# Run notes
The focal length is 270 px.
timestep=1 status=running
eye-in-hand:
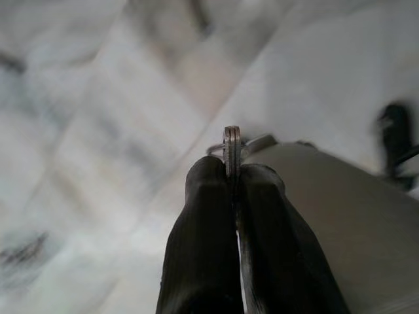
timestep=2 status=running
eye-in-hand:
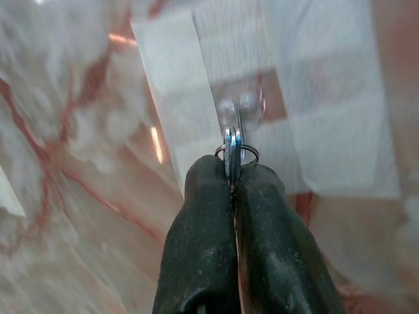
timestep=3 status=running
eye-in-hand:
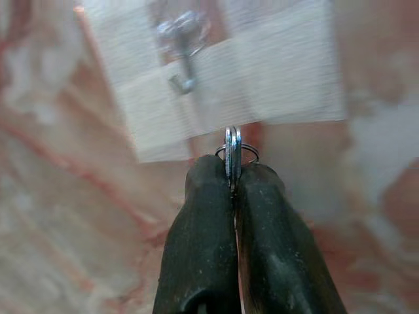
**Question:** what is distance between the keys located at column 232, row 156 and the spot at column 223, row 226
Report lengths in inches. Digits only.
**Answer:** 1.5

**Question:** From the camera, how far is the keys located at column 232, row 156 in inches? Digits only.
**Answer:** 3.9

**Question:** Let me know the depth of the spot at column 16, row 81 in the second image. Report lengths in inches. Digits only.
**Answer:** 7.6

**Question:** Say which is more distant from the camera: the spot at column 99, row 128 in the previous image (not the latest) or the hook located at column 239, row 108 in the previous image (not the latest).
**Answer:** spot at column 99, row 128 in the previous image (not the latest)

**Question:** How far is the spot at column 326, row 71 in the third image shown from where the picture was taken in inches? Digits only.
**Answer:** 3.8

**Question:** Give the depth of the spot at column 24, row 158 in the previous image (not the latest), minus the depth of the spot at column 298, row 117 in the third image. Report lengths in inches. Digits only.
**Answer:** 4.6

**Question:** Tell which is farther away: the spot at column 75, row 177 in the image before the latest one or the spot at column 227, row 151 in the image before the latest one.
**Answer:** spot at column 75, row 177 in the image before the latest one

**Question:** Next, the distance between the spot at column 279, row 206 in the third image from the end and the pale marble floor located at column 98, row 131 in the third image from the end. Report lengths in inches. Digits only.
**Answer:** 26.9

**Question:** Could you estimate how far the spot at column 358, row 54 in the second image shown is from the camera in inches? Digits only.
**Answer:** 3.7

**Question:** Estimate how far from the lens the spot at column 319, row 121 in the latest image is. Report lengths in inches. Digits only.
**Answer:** 4.1

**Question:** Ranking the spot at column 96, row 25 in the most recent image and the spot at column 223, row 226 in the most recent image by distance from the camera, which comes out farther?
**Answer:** spot at column 96, row 25 in the most recent image

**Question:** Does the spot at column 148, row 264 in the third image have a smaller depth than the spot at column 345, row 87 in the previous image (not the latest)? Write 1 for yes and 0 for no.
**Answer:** 0

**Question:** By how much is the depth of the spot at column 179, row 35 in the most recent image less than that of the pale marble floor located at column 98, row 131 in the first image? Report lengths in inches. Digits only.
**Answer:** 22.2

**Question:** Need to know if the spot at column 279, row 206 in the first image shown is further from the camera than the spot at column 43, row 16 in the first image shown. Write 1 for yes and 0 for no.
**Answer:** 0

